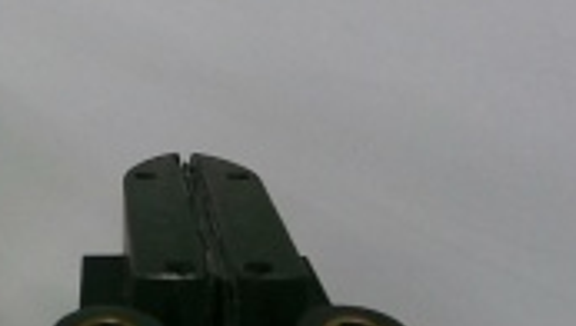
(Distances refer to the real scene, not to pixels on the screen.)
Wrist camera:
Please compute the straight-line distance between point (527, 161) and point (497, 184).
1.1 cm
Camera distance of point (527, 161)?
17.9 cm
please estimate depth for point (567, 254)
16.5 cm
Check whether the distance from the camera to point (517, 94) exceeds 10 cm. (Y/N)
Y
